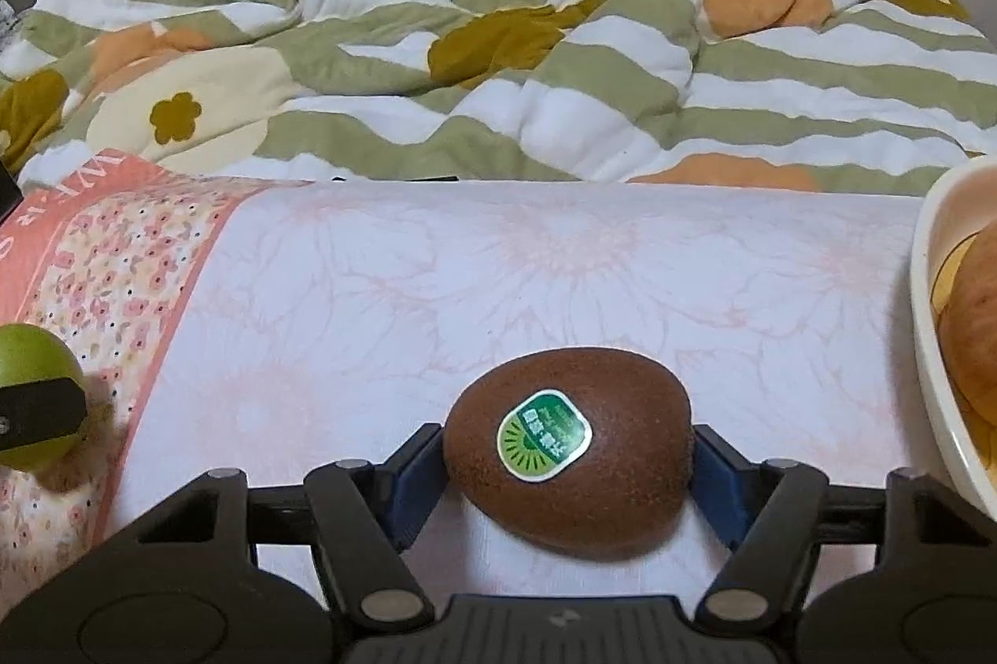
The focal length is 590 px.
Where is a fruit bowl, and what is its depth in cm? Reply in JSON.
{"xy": [940, 411], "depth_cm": 13.3}
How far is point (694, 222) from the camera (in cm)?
21.6
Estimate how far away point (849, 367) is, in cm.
17.6
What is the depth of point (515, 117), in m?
0.463
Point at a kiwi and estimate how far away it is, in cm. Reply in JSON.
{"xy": [568, 451], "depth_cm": 11.8}
